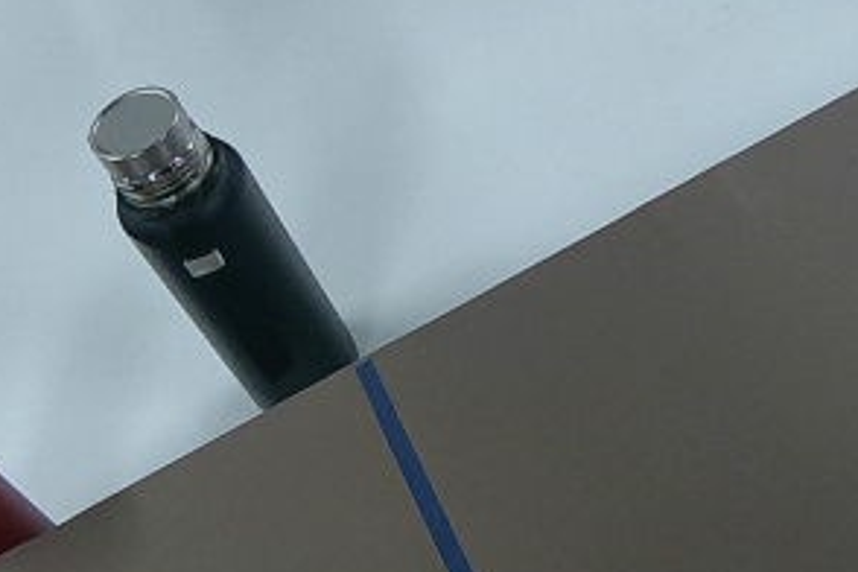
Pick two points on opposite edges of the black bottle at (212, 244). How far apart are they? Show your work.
True span ≈ 6.7 cm
Edge pixels: (161, 279), (270, 206)
Span in pixels = √((270 − 161)² + (279 − 206)²) = 131 px
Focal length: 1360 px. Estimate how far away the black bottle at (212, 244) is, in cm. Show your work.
Distance = focal length × true span / span in pixels = 1360 × 6.7 / 131 = 69.6 cm
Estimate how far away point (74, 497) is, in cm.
82.1
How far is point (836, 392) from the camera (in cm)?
61.2
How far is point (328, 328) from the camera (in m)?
0.769
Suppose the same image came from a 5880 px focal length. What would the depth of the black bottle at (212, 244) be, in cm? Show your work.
Distance = focal length × true span / span in pixels = 5880 × 6.7 / 131 = 300.7 cm
